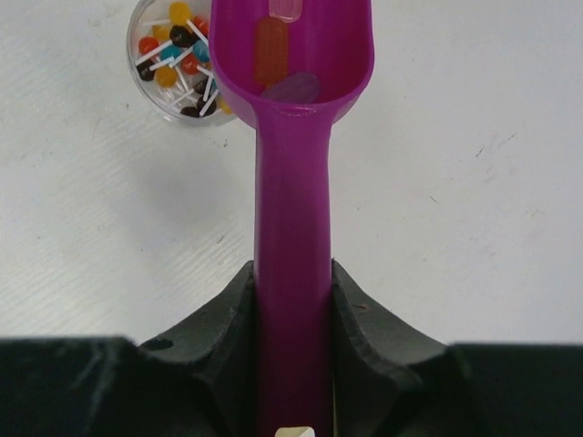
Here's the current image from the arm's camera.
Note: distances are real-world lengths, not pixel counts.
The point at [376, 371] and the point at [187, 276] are 269 millimeters apart.
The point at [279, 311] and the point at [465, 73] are 336 millimeters apart.
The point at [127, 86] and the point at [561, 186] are 432 millimeters apart.
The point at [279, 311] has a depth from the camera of 114 millimeters.
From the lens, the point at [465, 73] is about 360 millimeters away.
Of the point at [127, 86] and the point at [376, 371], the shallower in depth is the point at [376, 371].
